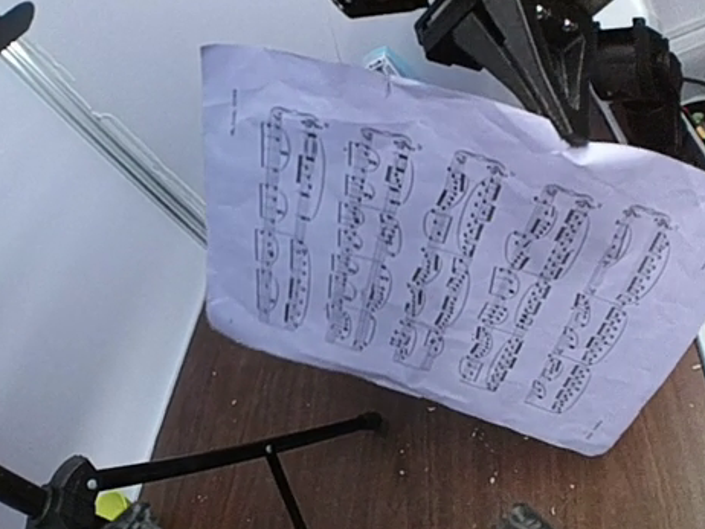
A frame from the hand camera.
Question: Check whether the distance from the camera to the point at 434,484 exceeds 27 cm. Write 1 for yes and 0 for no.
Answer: 1

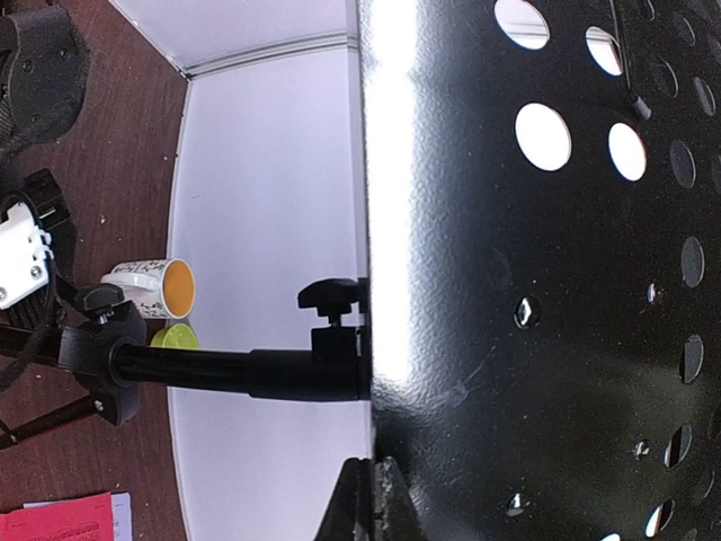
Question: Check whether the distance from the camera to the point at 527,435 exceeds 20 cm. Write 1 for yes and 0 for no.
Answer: 0

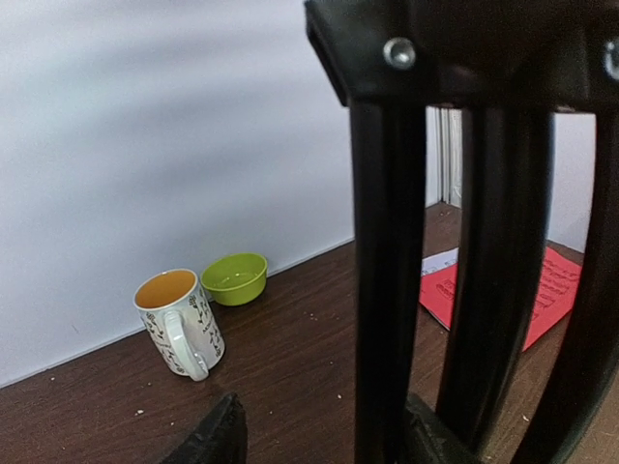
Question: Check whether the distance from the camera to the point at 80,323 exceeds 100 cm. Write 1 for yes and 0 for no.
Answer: 0

